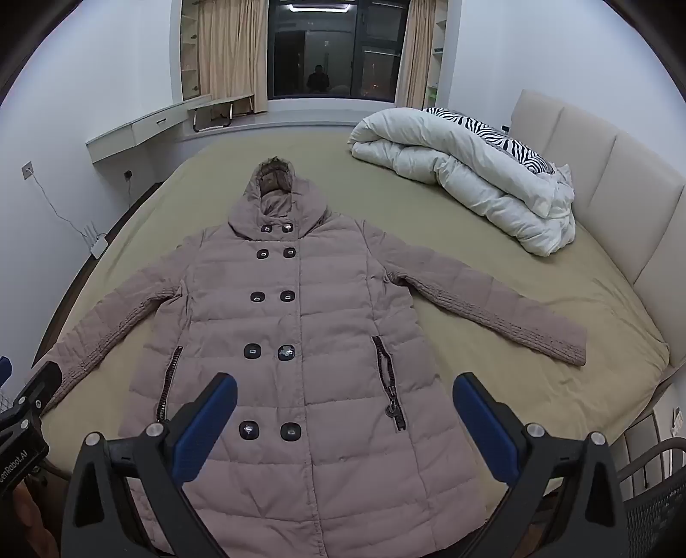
closer: the spot at pixel (166, 310) or the spot at pixel (161, 386) - The spot at pixel (161, 386).
closer: the spot at pixel (410, 396) or the spot at pixel (244, 501) - The spot at pixel (244, 501).
closer: the spot at pixel (526, 189) or the spot at pixel (410, 189) - The spot at pixel (526, 189).
distance the spot at pixel (161, 386) to the spot at pixel (244, 501) - 20.5 cm.
the spot at pixel (397, 347) depth value - 38.8 cm.
measured distance the spot at pixel (397, 347) to the spot at pixel (410, 189) - 68.4 cm.
